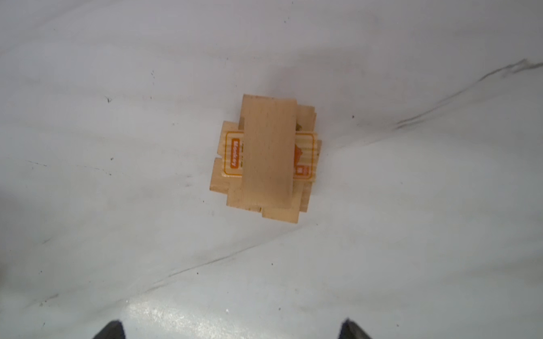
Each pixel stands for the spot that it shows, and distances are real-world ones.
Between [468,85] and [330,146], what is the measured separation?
0.105 m

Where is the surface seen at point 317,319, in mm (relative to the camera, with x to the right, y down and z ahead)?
(36, 116, 227)

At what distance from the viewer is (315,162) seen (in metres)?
0.173

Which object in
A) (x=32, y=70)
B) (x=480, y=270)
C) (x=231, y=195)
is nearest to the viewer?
(x=231, y=195)

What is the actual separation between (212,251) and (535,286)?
23.9 centimetres

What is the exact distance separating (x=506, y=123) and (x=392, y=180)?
0.084 m

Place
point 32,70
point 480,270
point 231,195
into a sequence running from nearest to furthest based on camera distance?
point 231,195 → point 480,270 → point 32,70

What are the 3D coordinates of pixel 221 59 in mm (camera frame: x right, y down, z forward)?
(-46, -90, 237)

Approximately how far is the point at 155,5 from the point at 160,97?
0.261 ft

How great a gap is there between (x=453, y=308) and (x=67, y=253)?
33.7cm

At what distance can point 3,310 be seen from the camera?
240mm

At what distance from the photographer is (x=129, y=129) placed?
23.9cm

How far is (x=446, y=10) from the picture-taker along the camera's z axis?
0.231 m

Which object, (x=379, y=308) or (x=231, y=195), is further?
(x=379, y=308)

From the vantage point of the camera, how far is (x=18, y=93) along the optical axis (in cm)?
24.6

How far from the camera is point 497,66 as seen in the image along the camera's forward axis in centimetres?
22.9

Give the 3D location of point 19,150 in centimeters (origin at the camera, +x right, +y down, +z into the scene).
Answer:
(-25.9, -1.8, 24.4)

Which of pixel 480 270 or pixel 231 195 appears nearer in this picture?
pixel 231 195

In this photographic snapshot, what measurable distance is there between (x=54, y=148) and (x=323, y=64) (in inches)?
10.35

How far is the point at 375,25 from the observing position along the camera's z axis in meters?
0.233

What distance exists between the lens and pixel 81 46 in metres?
0.244

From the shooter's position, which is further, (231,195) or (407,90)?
(407,90)

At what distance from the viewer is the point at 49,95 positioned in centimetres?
24.4
